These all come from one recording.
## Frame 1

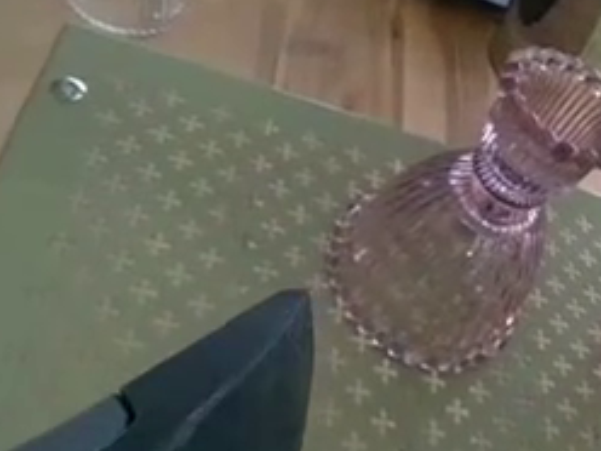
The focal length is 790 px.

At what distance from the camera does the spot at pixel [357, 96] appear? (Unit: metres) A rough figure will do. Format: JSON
{"answer_m": 0.53}
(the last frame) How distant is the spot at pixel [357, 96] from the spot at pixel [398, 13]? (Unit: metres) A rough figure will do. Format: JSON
{"answer_m": 0.10}
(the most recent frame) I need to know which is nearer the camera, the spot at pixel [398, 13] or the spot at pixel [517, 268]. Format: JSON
{"answer": "spot at pixel [517, 268]"}
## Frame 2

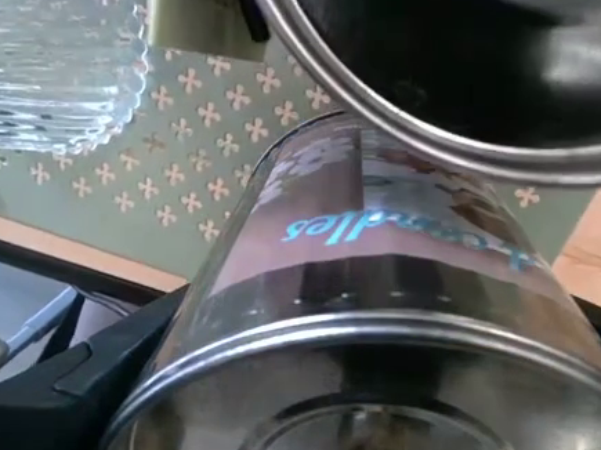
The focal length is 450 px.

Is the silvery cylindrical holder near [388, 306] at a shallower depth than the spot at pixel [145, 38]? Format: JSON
{"answer": true}
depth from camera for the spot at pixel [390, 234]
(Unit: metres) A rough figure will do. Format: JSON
{"answer_m": 0.07}
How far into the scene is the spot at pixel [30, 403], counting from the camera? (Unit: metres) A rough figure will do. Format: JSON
{"answer_m": 0.06}
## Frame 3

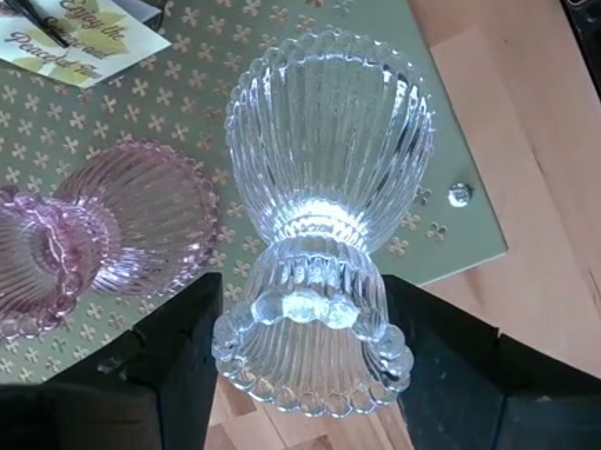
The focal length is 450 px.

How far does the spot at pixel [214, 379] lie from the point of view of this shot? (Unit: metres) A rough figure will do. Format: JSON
{"answer_m": 0.10}
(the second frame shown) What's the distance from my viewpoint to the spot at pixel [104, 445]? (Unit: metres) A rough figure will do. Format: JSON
{"answer_m": 0.06}
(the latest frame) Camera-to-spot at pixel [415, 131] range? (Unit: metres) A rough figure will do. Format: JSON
{"answer_m": 0.13}
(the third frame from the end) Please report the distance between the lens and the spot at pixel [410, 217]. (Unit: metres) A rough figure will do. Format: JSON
{"answer_m": 0.23}
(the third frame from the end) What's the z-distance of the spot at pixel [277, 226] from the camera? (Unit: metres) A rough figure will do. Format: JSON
{"answer_m": 0.26}
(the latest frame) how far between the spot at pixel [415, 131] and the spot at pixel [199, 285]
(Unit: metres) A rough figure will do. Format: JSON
{"answer_m": 0.07}
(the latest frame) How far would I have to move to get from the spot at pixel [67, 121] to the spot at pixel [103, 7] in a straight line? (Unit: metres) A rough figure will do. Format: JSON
{"answer_m": 0.09}
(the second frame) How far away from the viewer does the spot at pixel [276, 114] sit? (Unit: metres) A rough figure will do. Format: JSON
{"answer_m": 0.14}
